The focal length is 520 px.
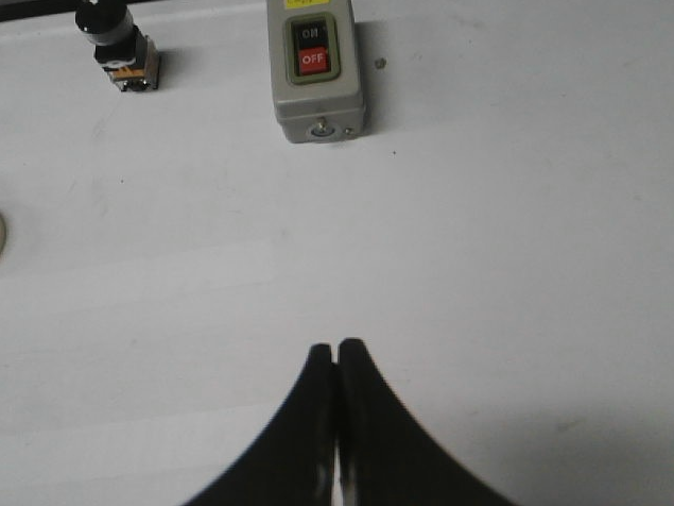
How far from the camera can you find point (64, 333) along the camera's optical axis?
1.116 ft

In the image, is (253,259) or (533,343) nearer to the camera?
(533,343)

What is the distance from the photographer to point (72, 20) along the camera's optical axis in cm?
43.1

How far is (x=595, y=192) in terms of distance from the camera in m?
0.347

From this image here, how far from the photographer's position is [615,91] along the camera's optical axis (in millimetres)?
373

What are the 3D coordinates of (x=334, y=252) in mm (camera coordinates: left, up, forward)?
(1, 0, 347)

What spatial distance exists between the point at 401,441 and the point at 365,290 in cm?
26.1

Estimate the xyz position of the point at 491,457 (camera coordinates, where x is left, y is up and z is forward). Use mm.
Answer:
(-86, -114, 297)

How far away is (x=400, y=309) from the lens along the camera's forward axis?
1.084 feet

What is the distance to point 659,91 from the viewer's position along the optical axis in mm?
370

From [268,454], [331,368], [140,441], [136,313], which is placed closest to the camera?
[268,454]

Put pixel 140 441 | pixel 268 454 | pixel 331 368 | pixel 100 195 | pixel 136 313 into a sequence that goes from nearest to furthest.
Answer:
1. pixel 268 454
2. pixel 331 368
3. pixel 140 441
4. pixel 136 313
5. pixel 100 195

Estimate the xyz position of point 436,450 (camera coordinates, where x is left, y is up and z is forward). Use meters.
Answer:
(-0.014, -0.027, 0.074)

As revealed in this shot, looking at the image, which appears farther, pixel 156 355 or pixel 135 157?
pixel 135 157

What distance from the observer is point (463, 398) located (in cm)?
30.9

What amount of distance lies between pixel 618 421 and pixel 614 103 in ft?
0.704

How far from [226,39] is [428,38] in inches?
6.27

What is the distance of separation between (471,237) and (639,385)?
0.126 metres

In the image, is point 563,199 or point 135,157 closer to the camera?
point 563,199

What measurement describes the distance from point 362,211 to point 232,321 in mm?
113

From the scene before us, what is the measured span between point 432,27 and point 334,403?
379mm

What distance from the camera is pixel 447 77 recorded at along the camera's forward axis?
1.271 feet

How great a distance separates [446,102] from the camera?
38.0 centimetres
